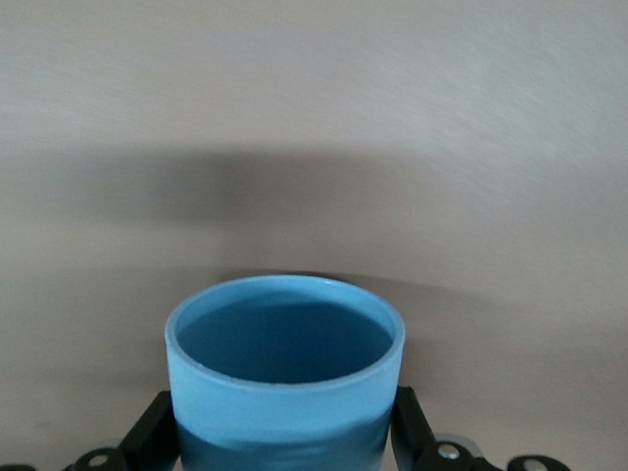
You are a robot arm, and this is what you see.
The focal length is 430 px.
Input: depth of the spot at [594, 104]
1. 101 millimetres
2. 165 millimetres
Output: 2
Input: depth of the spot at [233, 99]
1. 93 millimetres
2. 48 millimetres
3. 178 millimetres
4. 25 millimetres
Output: 3
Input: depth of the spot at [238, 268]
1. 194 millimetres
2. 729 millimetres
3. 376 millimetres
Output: 1
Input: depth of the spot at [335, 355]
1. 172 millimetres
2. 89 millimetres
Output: 1
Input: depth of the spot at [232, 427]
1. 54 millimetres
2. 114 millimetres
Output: 2
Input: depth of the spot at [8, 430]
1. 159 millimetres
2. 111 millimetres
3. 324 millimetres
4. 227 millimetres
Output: 4
